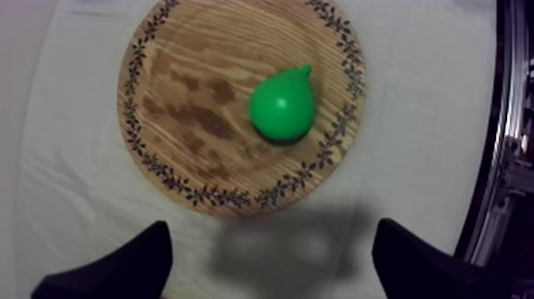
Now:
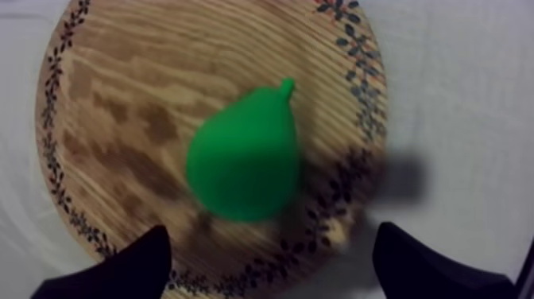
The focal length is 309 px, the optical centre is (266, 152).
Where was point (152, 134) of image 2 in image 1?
[217, 97]
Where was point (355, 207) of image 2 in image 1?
[347, 139]
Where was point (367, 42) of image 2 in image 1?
[354, 44]
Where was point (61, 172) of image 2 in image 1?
[139, 126]
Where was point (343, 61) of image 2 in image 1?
[340, 55]
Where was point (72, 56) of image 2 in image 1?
[155, 45]
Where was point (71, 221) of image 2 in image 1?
[143, 161]
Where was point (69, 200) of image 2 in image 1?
[143, 146]
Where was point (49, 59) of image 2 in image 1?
[134, 46]
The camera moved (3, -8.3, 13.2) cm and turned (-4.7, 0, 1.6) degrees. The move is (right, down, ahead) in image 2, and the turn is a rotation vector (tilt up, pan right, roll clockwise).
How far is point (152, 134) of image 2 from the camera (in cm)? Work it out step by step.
Same point in image 1: (217, 97)
Lens distortion: too large to triangulate
Depth ≈ 23.9 cm
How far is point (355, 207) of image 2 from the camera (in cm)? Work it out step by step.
Same point in image 1: (347, 139)
Lens distortion: small
With the camera's turn undone = (347, 139) rotated by (4.7, 0, -1.6) degrees = (347, 111)
Shift in y = 111 - 207 = -96 px
Pixels from centre = 111 - 152 = -41 px
Depth = (focal length * move down - pixels from centre * move ahead) / shift = (309 * (-8.3) - (-41) * 13.2) / (-96) = (-2564.7 - (-541.2)) / (-96) = -2023.5 / (-96) = 21.1 cm
